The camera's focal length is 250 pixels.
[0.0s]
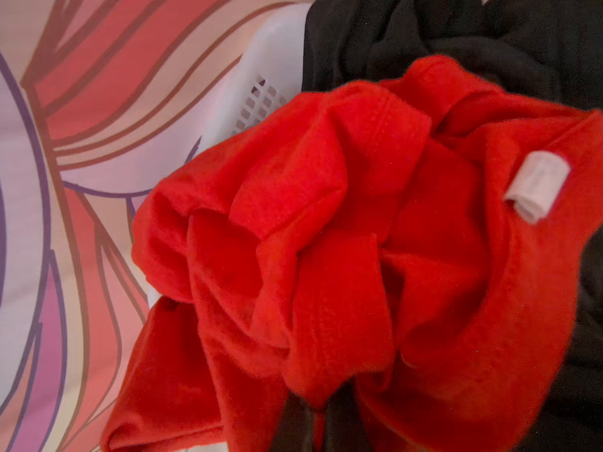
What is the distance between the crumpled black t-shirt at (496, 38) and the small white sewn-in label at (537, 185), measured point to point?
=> 9 centimetres
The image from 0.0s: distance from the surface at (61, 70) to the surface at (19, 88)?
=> 2 centimetres
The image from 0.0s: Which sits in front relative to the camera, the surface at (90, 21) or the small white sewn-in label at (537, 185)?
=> The small white sewn-in label at (537, 185)
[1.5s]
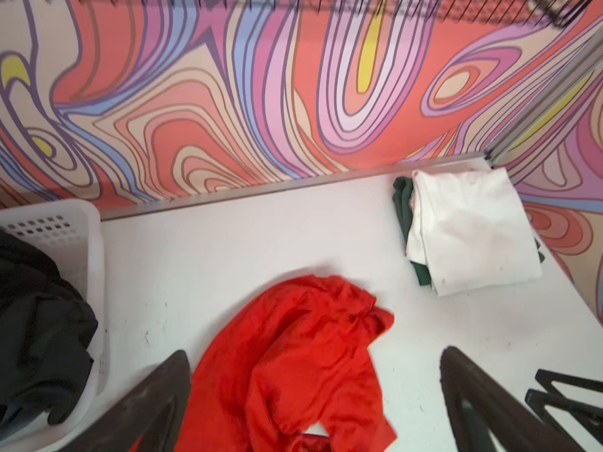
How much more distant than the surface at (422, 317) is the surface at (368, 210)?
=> 9 centimetres
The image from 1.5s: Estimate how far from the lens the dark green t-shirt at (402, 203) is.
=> 51 centimetres
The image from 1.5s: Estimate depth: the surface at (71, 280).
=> 40 centimetres
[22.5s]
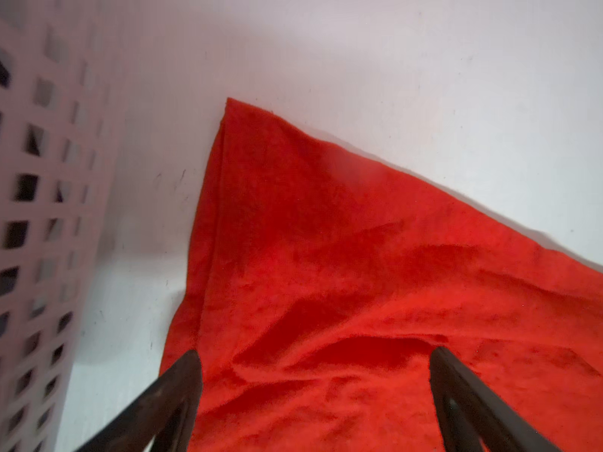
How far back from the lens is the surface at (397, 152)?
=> 15 centimetres
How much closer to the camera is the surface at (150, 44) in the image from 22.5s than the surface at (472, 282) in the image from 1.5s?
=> 31 centimetres
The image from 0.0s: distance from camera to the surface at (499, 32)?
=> 12 centimetres
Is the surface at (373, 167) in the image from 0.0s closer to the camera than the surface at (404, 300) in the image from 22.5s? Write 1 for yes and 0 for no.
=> 1
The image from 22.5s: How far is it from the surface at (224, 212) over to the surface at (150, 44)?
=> 9 centimetres
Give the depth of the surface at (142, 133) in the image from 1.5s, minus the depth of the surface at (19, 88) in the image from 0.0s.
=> 24 centimetres
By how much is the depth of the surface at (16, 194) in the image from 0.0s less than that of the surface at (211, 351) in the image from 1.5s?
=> 22 centimetres
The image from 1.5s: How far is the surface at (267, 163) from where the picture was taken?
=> 51 centimetres
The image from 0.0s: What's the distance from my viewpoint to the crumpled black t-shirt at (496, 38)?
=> 12 centimetres
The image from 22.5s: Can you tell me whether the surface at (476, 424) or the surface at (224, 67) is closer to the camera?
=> The surface at (476, 424)
